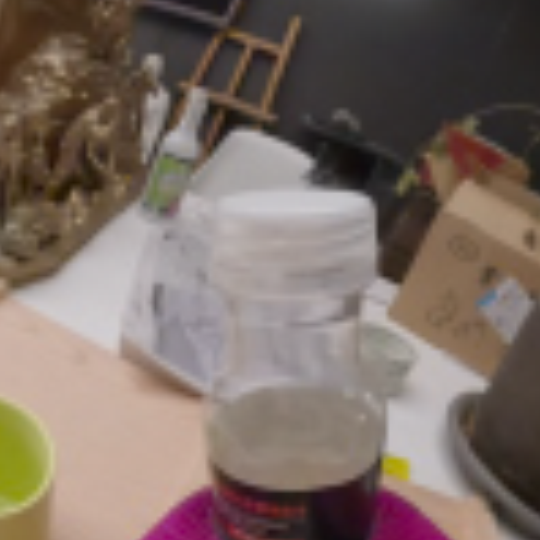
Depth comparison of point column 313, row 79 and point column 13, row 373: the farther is point column 313, row 79.
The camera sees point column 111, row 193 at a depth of 71.1 cm.
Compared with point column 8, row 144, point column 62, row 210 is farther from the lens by 13.8 cm.
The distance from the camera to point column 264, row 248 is 8.8 cm.
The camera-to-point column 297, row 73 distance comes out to 224.8 cm.
